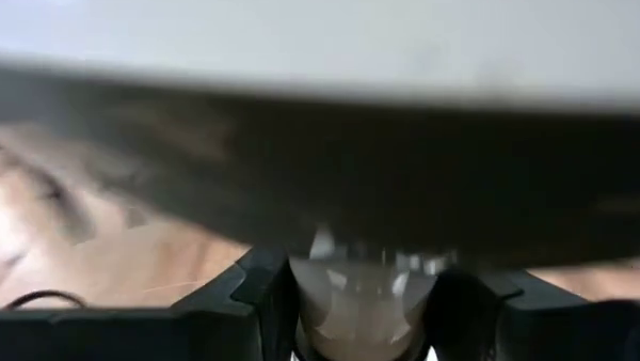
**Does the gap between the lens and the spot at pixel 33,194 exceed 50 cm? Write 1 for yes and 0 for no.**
0

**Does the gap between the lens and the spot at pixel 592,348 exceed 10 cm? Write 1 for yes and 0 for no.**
0

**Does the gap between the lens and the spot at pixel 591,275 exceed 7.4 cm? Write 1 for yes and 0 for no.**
1

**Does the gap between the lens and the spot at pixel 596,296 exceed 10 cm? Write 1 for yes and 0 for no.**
1

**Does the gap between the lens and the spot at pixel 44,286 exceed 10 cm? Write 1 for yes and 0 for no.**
1

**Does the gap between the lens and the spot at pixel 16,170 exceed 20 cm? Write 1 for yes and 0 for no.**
1

